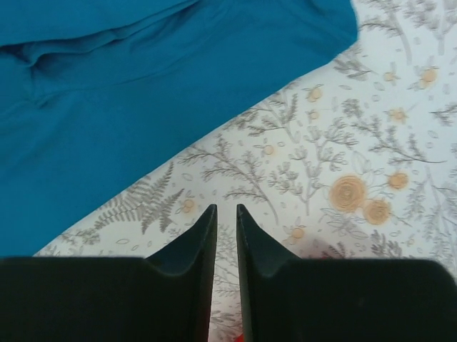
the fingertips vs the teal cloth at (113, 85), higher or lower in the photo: lower
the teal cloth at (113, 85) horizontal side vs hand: left
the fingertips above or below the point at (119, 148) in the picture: below
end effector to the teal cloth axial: 0.134 m
